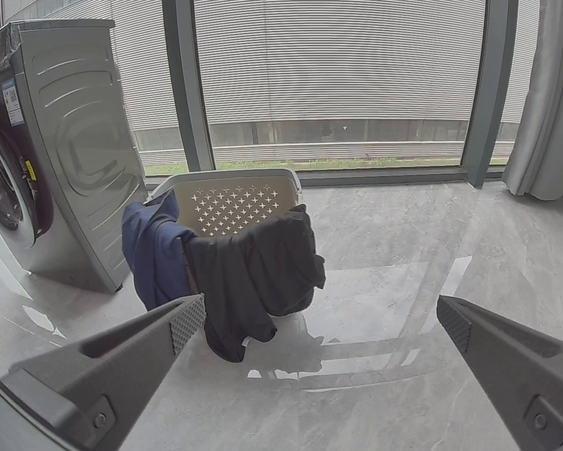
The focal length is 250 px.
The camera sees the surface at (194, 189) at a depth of 72.1 centimeters.
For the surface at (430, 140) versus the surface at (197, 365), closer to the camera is the surface at (197, 365).
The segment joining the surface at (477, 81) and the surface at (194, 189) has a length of 141.7 centimeters.
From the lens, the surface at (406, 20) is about 79.2 centimeters away.
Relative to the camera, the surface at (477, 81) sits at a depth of 91.3 centimeters.
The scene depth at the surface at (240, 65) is 100.0 centimeters.
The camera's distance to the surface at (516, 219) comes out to 88.2 centimeters.
